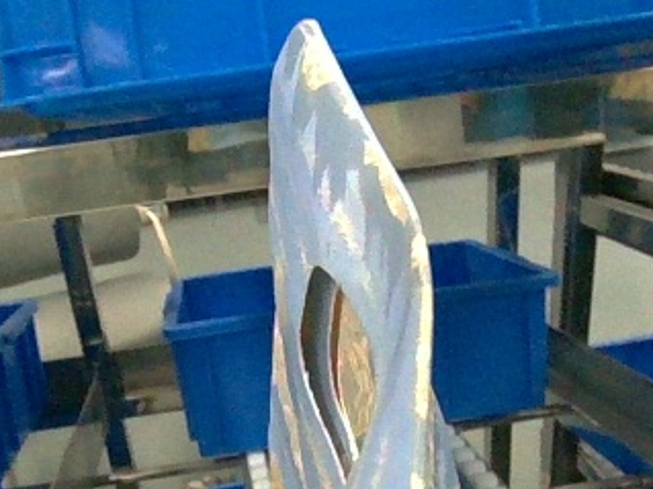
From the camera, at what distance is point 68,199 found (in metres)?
0.420

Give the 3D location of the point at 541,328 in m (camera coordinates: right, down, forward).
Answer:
(0.257, 0.102, 1.000)

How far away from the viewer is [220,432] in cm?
96.0

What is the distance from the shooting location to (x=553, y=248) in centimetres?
124.2

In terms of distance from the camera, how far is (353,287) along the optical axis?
0.359 ft

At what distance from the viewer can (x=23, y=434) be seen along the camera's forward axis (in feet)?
3.444

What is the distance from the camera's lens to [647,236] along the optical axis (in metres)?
1.045

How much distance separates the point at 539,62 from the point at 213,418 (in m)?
0.615

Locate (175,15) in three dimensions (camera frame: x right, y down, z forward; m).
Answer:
(-0.074, -0.110, 0.413)

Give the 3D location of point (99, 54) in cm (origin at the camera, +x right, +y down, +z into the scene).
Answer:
(-11.1, -9.2, 41.1)

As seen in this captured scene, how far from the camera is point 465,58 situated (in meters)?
0.452

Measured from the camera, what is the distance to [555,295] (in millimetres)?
1272

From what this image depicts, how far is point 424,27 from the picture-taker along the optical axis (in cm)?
43.4
